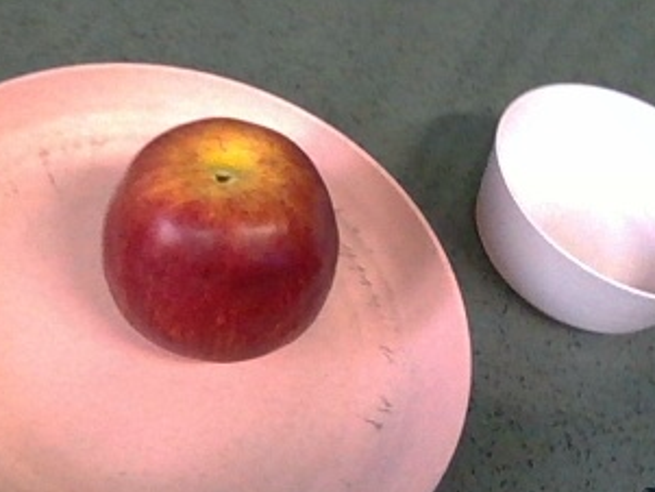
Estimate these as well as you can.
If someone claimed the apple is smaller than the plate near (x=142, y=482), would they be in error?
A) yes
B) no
B
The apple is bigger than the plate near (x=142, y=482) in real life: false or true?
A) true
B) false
B
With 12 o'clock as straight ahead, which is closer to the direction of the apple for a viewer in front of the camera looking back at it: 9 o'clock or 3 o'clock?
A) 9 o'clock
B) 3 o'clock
B
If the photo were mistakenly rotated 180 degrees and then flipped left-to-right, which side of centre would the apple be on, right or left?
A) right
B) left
B
